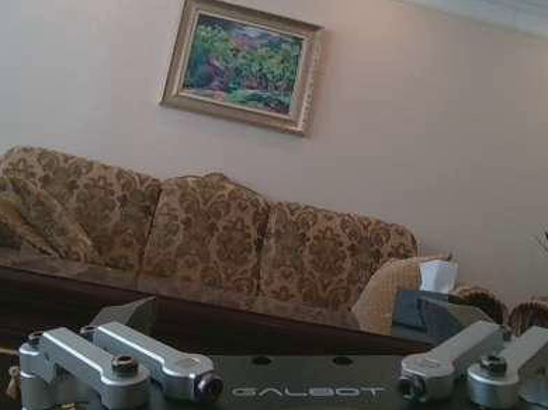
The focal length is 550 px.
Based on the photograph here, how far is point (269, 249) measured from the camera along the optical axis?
8.390 feet

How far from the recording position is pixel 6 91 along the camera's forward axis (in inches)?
107.34

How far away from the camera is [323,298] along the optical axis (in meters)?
2.46

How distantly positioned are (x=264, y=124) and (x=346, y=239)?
0.78 meters

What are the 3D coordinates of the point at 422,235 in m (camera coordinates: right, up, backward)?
(0.799, -0.161, -3.000)

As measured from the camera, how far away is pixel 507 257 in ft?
10.06

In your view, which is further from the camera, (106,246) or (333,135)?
(333,135)

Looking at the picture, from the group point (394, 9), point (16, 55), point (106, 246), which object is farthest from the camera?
point (394, 9)

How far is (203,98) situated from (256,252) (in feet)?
2.95

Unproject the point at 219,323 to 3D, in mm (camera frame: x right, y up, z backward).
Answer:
(-70, -153, -715)

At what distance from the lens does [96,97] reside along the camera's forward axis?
2.80m

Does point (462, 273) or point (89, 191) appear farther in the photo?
point (462, 273)

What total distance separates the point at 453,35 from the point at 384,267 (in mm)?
1565

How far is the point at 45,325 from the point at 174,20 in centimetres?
252.0

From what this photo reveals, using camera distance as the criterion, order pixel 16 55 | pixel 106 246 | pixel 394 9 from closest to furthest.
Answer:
pixel 106 246
pixel 16 55
pixel 394 9

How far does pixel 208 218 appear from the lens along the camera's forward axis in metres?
2.53

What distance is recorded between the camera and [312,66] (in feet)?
9.83

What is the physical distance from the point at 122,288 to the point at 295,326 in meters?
0.23

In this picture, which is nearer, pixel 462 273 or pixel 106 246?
pixel 106 246

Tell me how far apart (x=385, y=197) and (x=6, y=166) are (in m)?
1.90

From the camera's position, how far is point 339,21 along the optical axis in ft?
10.09

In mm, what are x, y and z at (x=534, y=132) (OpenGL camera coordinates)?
(1513, 423, -3196)

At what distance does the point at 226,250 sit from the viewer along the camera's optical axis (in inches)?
98.77
